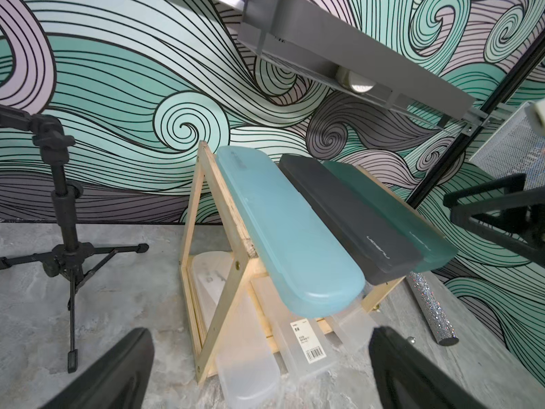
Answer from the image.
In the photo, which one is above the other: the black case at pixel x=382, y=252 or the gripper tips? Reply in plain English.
The black case at pixel x=382, y=252 appears above the gripper tips in the photo.
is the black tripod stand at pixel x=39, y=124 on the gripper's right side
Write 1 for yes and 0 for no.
0
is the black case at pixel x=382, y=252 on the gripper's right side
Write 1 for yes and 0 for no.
1
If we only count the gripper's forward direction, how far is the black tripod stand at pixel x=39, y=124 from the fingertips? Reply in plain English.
Measured along the approach axis, the fingertips are short of the black tripod stand at pixel x=39, y=124 by 145 mm.
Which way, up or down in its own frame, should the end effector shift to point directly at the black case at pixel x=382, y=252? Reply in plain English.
To aim directly at the black case at pixel x=382, y=252, the end effector must shift, in its own frame, down.
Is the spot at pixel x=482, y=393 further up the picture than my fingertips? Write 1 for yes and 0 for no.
0.
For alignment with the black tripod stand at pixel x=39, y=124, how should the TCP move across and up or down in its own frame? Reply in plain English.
To line the gripper up with the black tripod stand at pixel x=39, y=124 in its own frame, it should move 192 mm to the left and 60 mm up.
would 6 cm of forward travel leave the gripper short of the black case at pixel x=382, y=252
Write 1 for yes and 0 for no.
1
